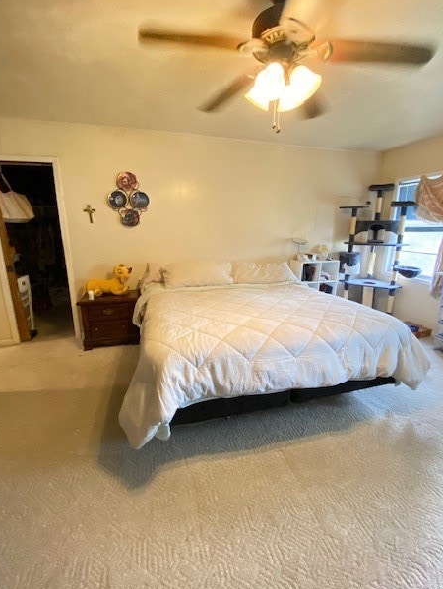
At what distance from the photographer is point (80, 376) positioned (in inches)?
96.5

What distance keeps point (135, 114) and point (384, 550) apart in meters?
3.44

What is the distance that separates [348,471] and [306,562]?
21.4 inches

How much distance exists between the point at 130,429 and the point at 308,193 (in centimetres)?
349

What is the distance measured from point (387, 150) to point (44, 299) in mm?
5669

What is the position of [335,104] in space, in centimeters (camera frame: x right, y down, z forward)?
(97, -162, 226)

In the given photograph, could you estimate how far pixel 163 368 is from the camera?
1414mm

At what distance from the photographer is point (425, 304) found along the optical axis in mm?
3385

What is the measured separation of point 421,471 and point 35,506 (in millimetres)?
1991

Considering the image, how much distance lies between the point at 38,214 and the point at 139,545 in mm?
4961

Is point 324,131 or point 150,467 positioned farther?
point 324,131

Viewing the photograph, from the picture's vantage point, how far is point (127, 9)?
1.27 meters

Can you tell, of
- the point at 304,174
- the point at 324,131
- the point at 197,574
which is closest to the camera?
the point at 197,574

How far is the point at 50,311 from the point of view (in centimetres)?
424

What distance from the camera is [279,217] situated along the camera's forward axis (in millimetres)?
3656

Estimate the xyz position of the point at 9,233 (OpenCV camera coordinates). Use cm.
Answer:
(-349, -101, 445)

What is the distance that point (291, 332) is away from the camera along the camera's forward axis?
1.73 metres

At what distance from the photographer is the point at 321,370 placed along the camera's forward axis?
1.66m

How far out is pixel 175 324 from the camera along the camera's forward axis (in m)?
1.83

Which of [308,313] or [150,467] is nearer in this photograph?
[150,467]

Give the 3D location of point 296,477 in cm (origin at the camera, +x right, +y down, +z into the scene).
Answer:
(41, 98, 149)

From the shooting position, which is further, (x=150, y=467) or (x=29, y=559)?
(x=150, y=467)

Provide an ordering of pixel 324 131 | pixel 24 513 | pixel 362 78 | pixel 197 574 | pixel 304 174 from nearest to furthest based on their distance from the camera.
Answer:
pixel 197 574 → pixel 24 513 → pixel 362 78 → pixel 324 131 → pixel 304 174
